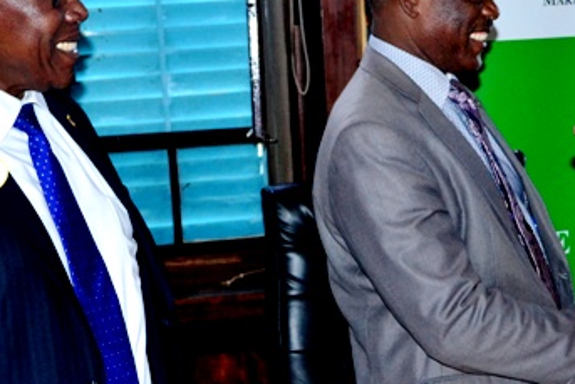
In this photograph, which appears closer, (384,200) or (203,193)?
(384,200)

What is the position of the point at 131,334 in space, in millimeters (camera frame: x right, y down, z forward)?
(-258, 237, 2066)

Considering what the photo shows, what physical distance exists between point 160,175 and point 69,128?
1.55 metres

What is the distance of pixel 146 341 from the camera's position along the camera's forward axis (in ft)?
6.83

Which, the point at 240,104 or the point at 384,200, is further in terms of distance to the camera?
the point at 240,104

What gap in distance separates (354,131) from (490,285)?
1.20ft

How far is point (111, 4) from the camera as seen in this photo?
12.1 ft

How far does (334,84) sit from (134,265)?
137 centimetres

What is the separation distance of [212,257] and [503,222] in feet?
5.49

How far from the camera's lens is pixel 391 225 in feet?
6.95

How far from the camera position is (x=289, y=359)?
2462 mm

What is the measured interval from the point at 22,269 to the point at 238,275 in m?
1.82

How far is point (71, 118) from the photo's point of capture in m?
2.30

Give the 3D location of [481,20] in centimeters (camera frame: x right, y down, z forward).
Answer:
(38, -33, 239)

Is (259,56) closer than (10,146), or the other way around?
(10,146)

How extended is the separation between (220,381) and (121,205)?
4.94 ft

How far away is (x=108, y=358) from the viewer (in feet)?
6.52

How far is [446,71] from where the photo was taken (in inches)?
94.8

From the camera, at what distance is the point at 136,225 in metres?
2.25

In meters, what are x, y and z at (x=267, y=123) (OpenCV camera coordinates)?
(-0.06, -0.21, 3.90)

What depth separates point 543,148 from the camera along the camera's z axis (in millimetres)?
3269
